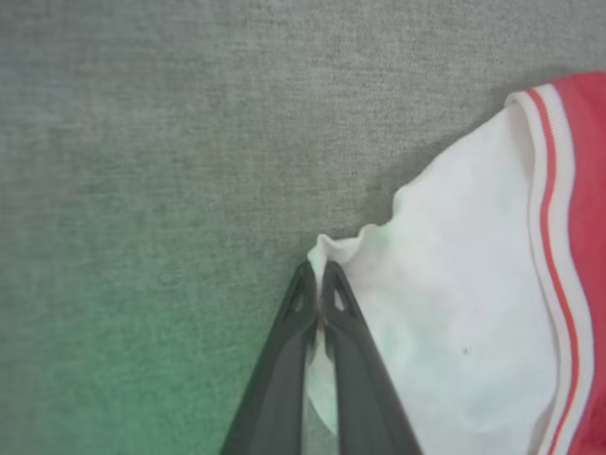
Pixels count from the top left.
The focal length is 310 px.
The depth of the spot at (11,339) is nine centimetres.
The depth of the spot at (224,181) is ten centimetres.
The depth of the spot at (53,246) is nine centimetres.
The depth of the spot at (128,114) is nine centimetres.
The depth of the spot at (202,65) is ten centimetres.
The depth of the spot at (421,186) is ten centimetres.
Relative to the camera, the spot at (454,238) sits at a depth of ten centimetres.
